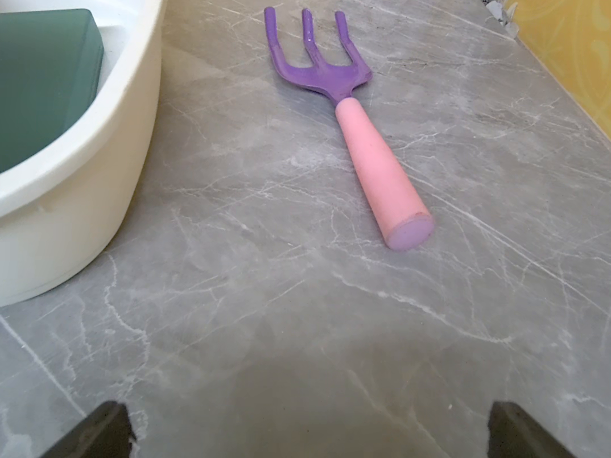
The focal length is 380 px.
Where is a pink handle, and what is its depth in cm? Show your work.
Position in the image: (402, 217)
Edge pixels: (360, 183), (398, 162)
Span in pixels = √((398 − 360)² + (183 − 162)²) = 43 px
Physical span ≈ 2.3 cm
Distance = focal length × physical span / span in pixels = 380 × 2.3 / 43 = 20.3 cm
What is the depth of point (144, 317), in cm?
17.4
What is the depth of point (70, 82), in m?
0.23
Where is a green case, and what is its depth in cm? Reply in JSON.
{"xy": [19, 89], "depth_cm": 21.9}
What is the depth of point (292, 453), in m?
0.15
